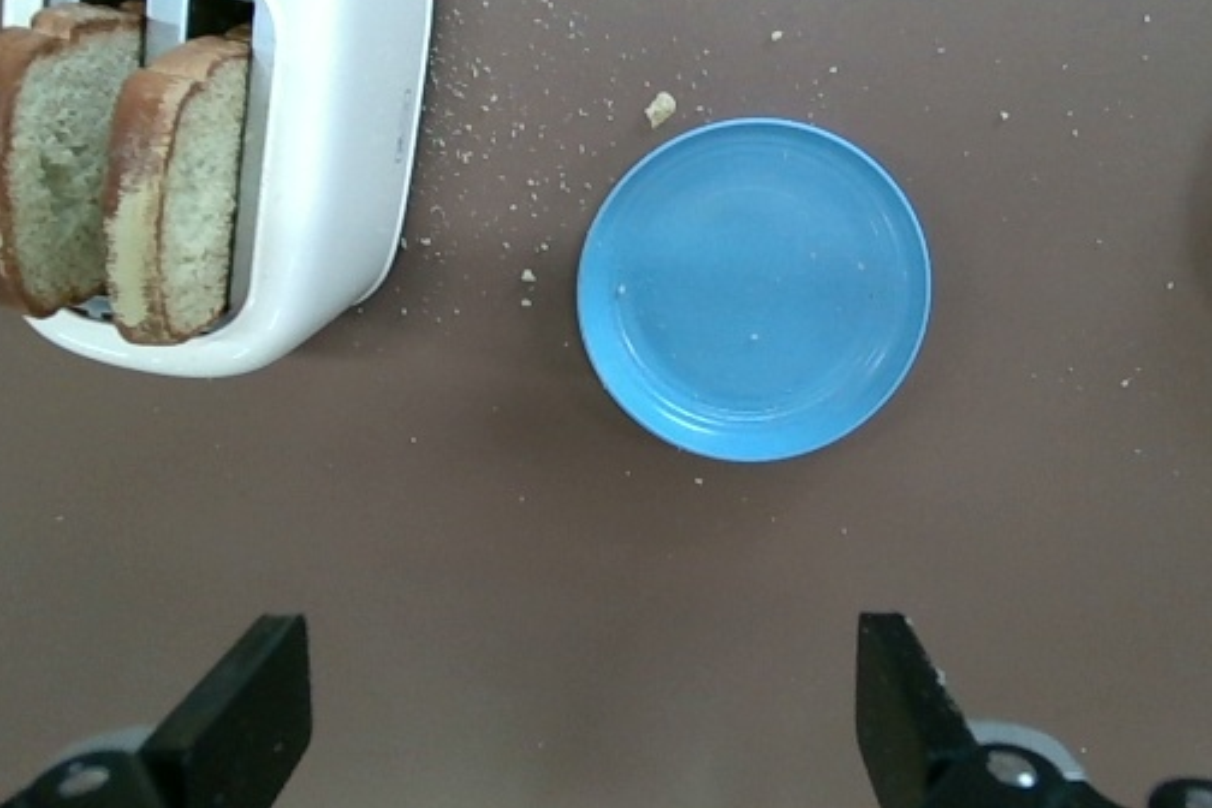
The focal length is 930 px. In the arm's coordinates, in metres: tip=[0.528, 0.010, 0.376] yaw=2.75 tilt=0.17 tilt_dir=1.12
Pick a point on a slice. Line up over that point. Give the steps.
Slice: pixel (30, 116)
Where the gripper would land: (633, 224)
Gap right in the image ≈ -0.192 m
Gap up in the image ≈ 0.081 m
Image right, in the arm's axes = (cos(yaw), sin(yaw)) = (cos(2.75), sin(2.75)) = (-0.924, 0.382)
Image up, in the arm's axes = (-sin(yaw), cos(yaw)) = (-0.382, -0.924)
Move = gap right × image right + gap up × image up = -0.192 × (-0.924, 0.382) + 0.081 × (-0.382, -0.924) = (0.146, -0.148) m
New position = tip + move = (0.528, 0.010) + (0.146, -0.148) = (0.674, -0.138) m
Distance to move = √(0.146² + (-0.148)²) = 0.208 m
Lined up before the move (within 0.02 m)? 0.208 ≥ 0.02, so no
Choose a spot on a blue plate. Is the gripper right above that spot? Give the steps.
Blue plate: pixel (758, 265)
Where the gripper would land: (633, 224)
Gap right in the image ≈ 0.071 m
Gap up in the image ≈ -0.026 m
Image right, in the arm's axes = (cos(yaw), sin(yaw)) = (cos(2.75), sin(2.75)) = (-0.924, 0.382)
Image up, in the arm's axes = (-sin(yaw), cos(yaw)) = (-0.382, -0.924)
Move = gap right × image right + gap up × image up = 0.071 × (-0.924, 0.382) + (-0.026) × (-0.382, -0.924) = (-0.056, 0.051) m
New position = tip + move = (0.528, 0.010) + (-0.056, 0.051) = (0.472, 0.061) m
Distance to move = √((-0.056)² + 0.051²) = 0.076 m
Lined up (within 0.02 m)? 0.076 ≥ 0.02, so no
